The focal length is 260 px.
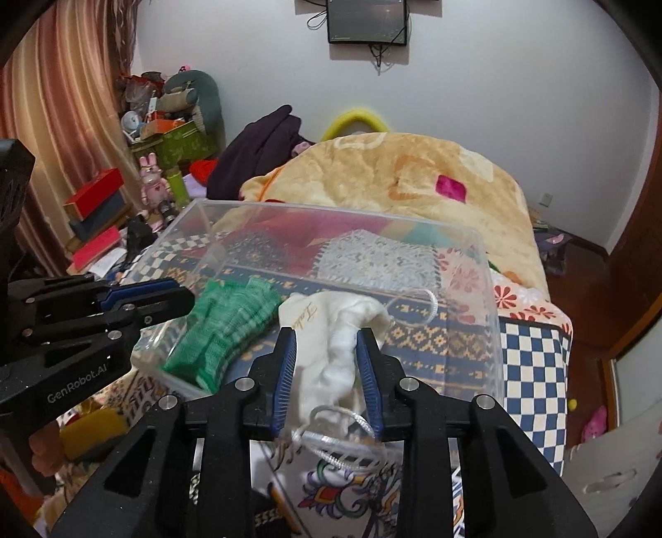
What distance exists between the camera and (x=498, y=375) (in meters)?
0.097

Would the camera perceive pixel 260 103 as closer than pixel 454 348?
No

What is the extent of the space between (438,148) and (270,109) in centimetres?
116.4

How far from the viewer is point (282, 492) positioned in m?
0.122

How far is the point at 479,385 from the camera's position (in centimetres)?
10.7

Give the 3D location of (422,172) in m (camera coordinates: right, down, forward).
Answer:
(0.250, -0.256, 0.575)

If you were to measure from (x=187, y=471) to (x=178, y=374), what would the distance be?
0.128 m

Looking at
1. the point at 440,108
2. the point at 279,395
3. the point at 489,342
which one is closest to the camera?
the point at 279,395

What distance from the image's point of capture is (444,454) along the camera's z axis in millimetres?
46

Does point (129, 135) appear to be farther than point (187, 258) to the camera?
Yes

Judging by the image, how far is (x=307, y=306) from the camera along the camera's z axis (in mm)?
174

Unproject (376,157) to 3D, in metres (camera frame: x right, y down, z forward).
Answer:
(0.142, -0.311, 0.623)

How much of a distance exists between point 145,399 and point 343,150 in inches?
27.85

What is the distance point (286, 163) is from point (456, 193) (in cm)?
48.6

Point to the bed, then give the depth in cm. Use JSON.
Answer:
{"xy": [534, 356], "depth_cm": 16.2}

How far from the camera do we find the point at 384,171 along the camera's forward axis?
610mm

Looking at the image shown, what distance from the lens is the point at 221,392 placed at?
2.80 inches

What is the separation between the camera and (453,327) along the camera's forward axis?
0.185 metres

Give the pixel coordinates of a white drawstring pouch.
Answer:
[331, 331]
